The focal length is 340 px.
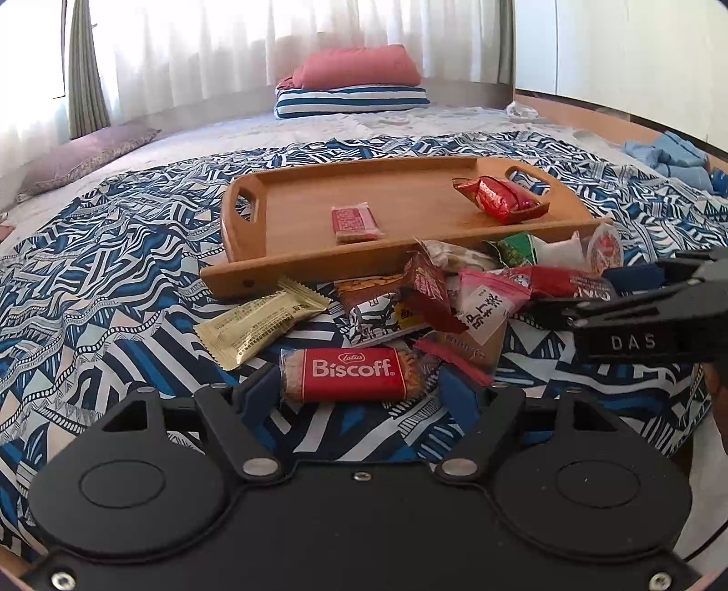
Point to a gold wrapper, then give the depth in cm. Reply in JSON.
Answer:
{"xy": [259, 325], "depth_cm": 18.7}

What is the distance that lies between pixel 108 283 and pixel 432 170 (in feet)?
1.38

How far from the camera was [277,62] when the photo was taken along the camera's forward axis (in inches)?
53.91

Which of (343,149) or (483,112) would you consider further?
(483,112)

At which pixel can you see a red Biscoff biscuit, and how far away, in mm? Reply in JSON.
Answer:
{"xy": [352, 373], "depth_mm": 150}

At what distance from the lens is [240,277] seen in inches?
8.48

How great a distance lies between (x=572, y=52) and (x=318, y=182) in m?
1.37

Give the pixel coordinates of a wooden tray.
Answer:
(409, 254)

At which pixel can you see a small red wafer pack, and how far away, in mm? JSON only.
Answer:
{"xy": [356, 223], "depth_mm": 285}

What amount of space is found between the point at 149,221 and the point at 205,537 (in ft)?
1.30

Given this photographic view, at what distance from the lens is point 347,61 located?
121.0 centimetres

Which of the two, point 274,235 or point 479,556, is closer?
point 479,556

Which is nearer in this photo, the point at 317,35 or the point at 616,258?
the point at 616,258

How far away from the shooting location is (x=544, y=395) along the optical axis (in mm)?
147

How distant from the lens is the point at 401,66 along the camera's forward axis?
4.053 ft

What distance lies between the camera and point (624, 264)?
0.794 ft

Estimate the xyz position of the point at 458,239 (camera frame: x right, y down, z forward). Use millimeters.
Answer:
(71, -34, 240)

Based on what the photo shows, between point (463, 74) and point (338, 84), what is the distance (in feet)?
2.64

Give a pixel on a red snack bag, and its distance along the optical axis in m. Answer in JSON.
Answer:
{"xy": [500, 197], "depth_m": 0.289}

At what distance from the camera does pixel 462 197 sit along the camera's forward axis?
35.9 cm

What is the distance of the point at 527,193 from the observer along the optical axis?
290mm

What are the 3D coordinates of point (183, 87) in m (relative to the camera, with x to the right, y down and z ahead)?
(-0.897, -1.000, 1.317)
